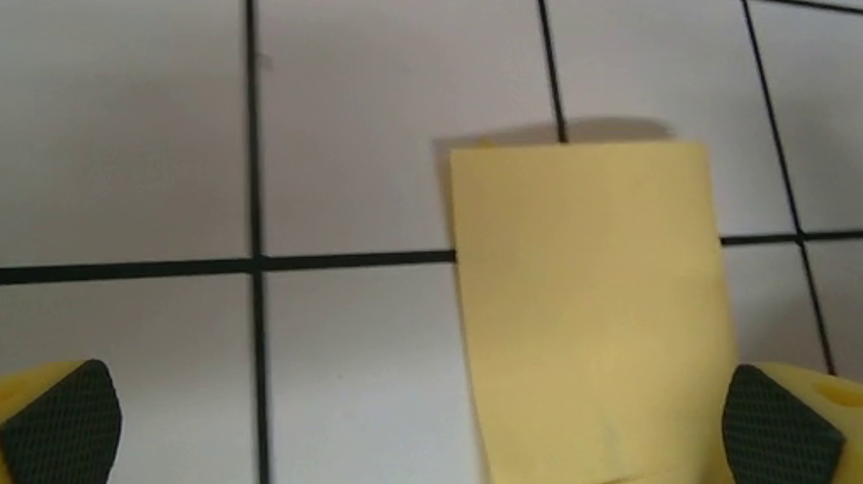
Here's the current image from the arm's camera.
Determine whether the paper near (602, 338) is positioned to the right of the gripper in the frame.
yes
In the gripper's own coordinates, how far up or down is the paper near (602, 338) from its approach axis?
down: 7.1 cm
